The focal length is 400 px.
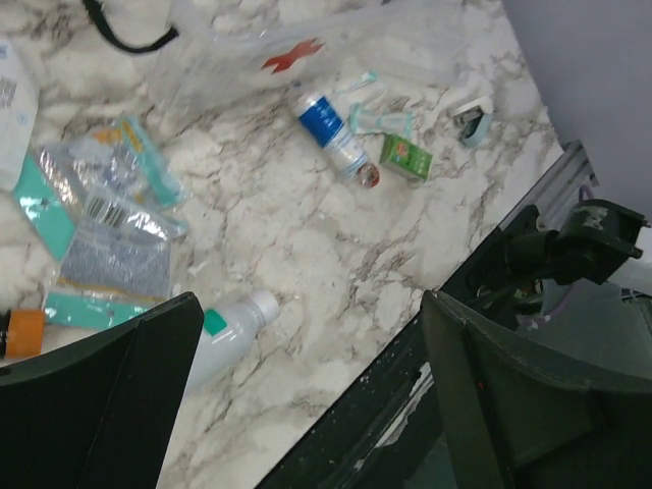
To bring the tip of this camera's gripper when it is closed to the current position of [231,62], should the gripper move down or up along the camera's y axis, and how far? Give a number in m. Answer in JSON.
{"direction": "up", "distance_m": 0.145}

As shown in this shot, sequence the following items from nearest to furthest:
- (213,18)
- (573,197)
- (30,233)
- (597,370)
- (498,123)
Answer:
(597,370)
(30,233)
(213,18)
(498,123)
(573,197)

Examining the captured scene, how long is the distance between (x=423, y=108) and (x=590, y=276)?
0.27 meters

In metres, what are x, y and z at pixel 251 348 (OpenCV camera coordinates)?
(-0.066, 0.083, 0.336)

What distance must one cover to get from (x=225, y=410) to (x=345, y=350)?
12.5 cm

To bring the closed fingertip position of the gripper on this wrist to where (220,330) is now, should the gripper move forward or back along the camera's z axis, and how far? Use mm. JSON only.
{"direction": "forward", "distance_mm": 131}

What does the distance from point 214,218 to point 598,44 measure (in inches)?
24.86

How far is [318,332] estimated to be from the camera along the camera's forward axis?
374mm

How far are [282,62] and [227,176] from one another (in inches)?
4.05

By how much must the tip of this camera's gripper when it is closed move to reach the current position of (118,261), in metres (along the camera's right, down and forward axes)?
(-0.137, -0.011, 0.122)

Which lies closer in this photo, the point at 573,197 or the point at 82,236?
the point at 82,236

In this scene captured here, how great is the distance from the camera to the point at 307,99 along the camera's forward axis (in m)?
0.36

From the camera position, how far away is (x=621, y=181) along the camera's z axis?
2.221 feet

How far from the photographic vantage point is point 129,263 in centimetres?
27.5

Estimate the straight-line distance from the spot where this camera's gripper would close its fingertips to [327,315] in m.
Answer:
0.24

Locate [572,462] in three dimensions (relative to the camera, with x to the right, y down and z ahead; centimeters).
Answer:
(3.8, 3.3, 6.2)

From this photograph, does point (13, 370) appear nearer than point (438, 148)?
Yes

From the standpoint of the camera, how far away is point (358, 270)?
40.6 cm

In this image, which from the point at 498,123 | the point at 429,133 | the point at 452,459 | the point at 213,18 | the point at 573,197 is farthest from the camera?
the point at 573,197

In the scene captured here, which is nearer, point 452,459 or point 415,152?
point 452,459

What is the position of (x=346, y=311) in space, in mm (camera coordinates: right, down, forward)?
(17, 60, 394)

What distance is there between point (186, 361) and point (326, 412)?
0.886ft

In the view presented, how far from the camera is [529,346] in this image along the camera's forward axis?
0.296 feet

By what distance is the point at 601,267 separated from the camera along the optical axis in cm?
43.2

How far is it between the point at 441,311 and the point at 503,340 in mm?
32

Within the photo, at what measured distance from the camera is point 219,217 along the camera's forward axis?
0.33 meters

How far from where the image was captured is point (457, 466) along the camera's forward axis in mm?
111
